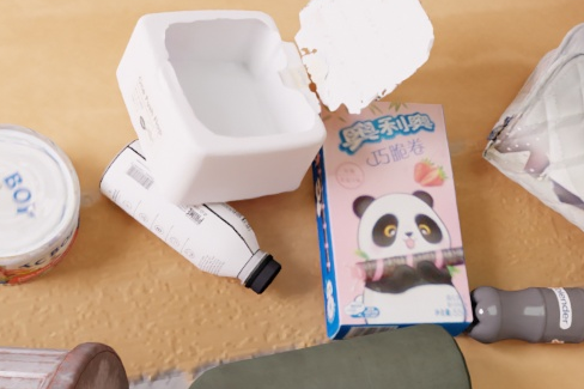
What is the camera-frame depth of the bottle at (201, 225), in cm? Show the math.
Edges: (111, 161), (272, 282)
True size parallel to the image plane ≈ 12.0 cm
Size in pixels = √((272 − 111)² + (282 − 161)²) = 201 px
Focal length ≈ 1100 px
Distance from the camera = focal length × true size / size in pixels = 1100 × 12.0 / 201 = 65.7 cm
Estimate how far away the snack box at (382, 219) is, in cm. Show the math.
Edges: (381, 100), (402, 327)
True size parallel to the image plane ≈ 14.5 cm
Size in pixels = √((402 − 381)² + (327 − 100)²) = 228 px
Distance from the camera = focal length × true size / size in pixels = 1100 × 14.5 / 228 = 70.0 cm
